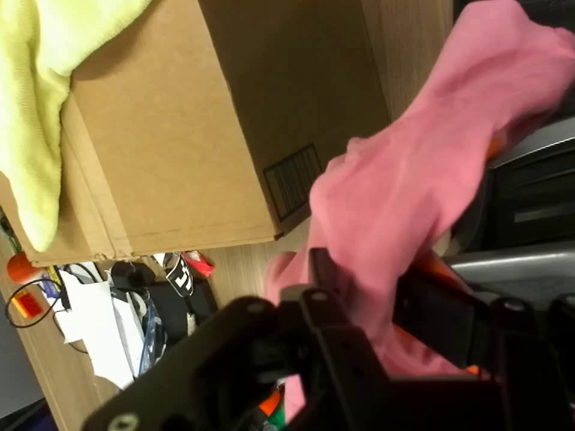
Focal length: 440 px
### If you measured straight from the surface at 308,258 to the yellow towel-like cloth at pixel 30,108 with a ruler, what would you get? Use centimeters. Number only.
28.8

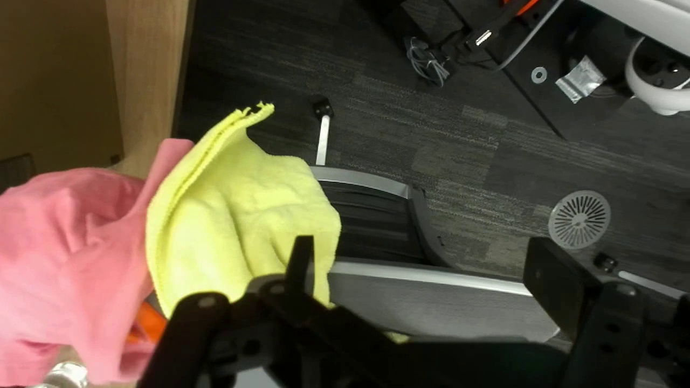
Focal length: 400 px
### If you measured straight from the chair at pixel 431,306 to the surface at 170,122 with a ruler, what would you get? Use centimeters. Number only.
46.1

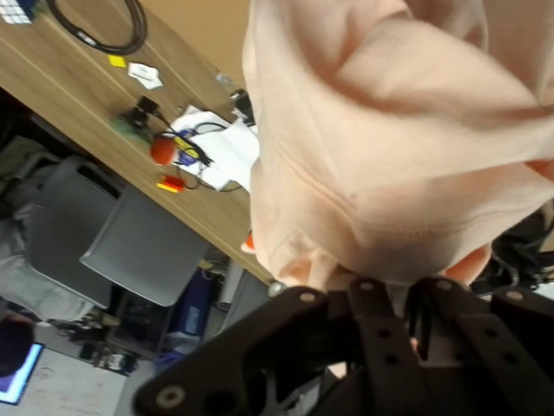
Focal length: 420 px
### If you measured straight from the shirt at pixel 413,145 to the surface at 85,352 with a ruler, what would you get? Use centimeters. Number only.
370.0

